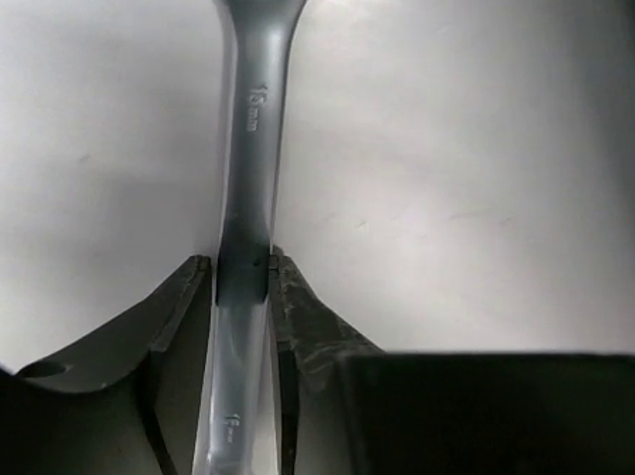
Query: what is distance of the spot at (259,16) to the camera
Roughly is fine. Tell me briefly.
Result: In camera coordinates, the spot at (259,16) has a depth of 5 in.
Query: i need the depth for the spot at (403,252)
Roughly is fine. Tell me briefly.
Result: Relative to the camera, the spot at (403,252) sits at a depth of 6 in.
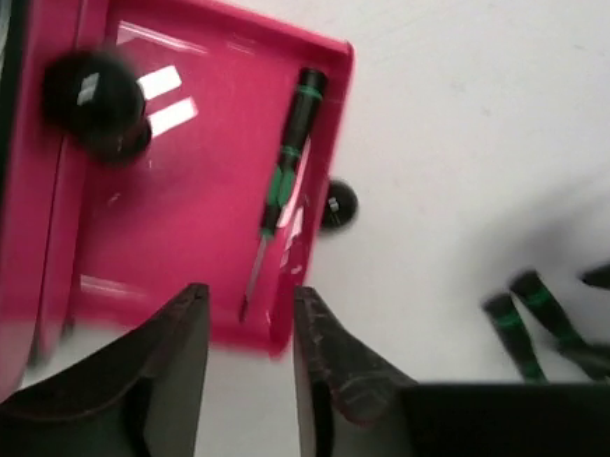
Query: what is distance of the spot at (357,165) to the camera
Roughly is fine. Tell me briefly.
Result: In camera coordinates, the spot at (357,165) has a depth of 13 in.
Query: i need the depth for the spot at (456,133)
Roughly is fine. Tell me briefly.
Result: Relative to the camera, the spot at (456,133) sits at a depth of 14 in.
